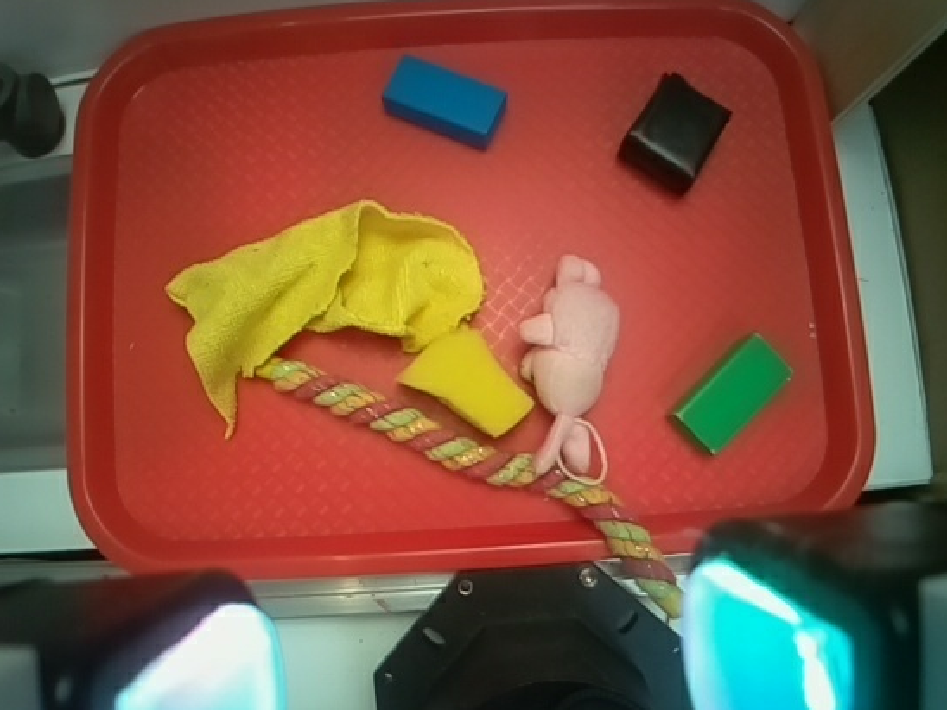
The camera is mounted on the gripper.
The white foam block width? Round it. The camera can't see the white foam block from here.
